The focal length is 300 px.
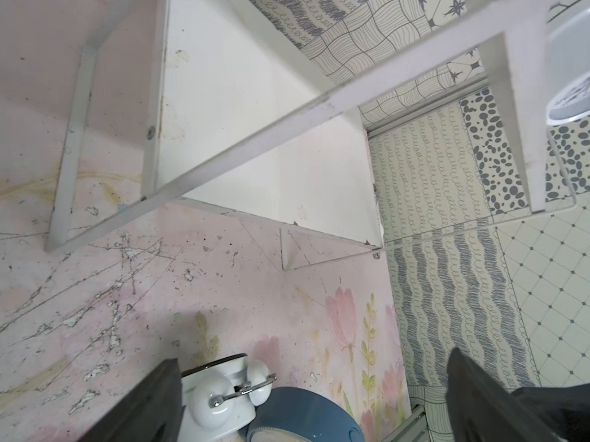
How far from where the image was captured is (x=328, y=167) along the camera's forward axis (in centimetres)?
31.7

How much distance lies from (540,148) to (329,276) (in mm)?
440

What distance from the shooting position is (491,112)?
753mm

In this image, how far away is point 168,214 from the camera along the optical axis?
348 millimetres

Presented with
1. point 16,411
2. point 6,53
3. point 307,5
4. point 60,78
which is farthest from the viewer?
point 307,5

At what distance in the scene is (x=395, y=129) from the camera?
935mm

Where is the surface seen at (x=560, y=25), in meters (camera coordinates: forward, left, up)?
(0.184, -0.178, 0.123)

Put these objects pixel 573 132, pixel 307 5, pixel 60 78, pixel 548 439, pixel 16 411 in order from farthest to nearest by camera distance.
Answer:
pixel 573 132 > pixel 307 5 > pixel 60 78 > pixel 16 411 > pixel 548 439

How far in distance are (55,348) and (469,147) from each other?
885 mm

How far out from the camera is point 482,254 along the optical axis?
2.340 ft

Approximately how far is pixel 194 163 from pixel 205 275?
0.21m

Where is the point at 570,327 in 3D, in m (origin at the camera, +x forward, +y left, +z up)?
(0.585, -0.560, -0.203)

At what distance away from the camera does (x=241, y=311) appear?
1.294 feet

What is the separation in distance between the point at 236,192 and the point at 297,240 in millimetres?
315

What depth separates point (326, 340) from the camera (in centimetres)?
51.5

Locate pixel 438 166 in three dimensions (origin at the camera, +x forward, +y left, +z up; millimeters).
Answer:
(825, -408, 146)

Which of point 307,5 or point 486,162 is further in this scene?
point 486,162

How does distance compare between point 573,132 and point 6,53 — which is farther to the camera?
point 573,132

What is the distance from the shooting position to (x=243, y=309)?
0.40 m

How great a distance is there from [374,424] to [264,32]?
615 millimetres

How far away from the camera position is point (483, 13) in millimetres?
69

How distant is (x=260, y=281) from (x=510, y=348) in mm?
598
